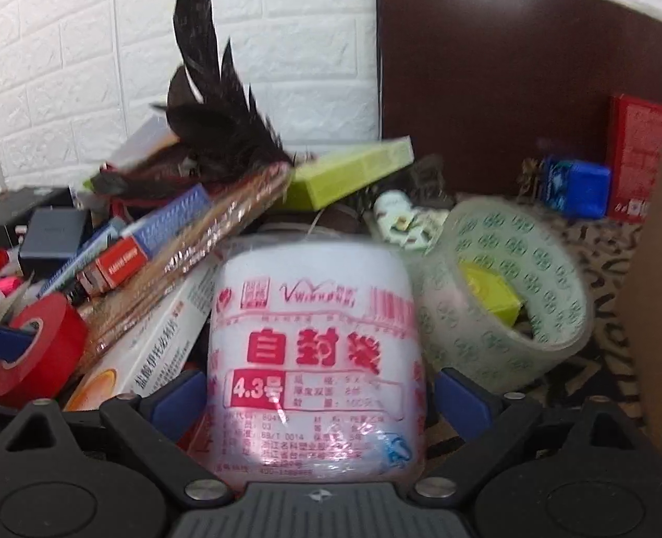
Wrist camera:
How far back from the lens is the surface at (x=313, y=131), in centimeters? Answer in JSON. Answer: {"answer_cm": 41.3}
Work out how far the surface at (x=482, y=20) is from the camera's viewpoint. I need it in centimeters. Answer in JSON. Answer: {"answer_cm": 30.5}
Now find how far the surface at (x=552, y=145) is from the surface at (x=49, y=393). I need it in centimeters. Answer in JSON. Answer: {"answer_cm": 46.5}
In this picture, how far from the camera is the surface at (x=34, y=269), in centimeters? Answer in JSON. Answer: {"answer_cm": 22.7}
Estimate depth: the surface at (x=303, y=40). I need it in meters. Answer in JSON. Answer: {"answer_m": 0.361}
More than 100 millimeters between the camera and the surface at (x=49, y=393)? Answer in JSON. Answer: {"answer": true}
